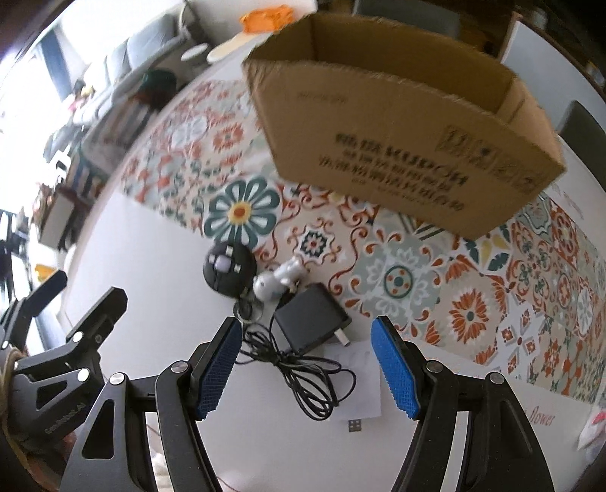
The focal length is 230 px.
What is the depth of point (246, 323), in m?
0.216
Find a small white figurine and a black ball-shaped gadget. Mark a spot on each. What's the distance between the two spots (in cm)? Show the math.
Small white figurine: pixel (279, 280), depth ≈ 20.4 cm
Black ball-shaped gadget: pixel (228, 270), depth ≈ 20.7 cm
Gap in the image plane ≈ 4.9 cm
Depth gap = 20.7 - 20.4 = 0.3 cm
Straight-line distance = √(gap in the image plane² + depth gap²) = √(4.9² + 0.3²) = 4.9 cm
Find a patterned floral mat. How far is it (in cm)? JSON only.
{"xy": [436, 273], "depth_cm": 21.1}
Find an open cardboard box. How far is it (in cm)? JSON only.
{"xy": [397, 144], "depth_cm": 13.8}
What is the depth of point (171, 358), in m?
0.217
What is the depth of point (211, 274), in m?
0.209
